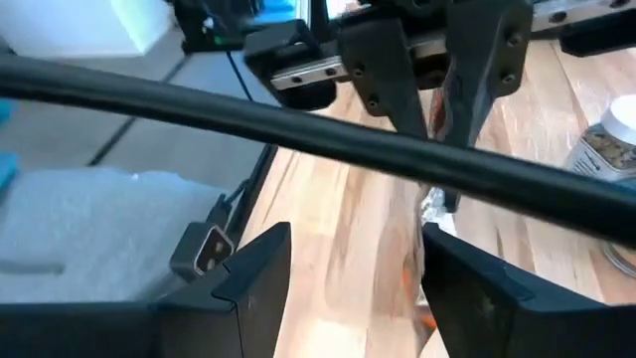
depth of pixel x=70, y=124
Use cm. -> In camera coordinates, pixel x=70, y=124 has a depth of 201.6 centimeters.
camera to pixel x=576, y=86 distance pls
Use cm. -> Pixel x=576, y=86 has a depth from the camera of 40.5 centimeters.
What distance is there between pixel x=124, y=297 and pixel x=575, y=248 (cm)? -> The vector from pixel x=124, y=297 to pixel x=575, y=248 has a length of 42.2 centimeters.
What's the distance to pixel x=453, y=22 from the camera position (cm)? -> Seen from the camera, pixel x=453, y=22 lies at a depth of 11.9 centimeters.
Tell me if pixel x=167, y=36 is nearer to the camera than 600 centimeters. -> Yes.
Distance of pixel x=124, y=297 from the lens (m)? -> In this image, the depth of pixel x=124, y=297 is roughly 0.319 meters.
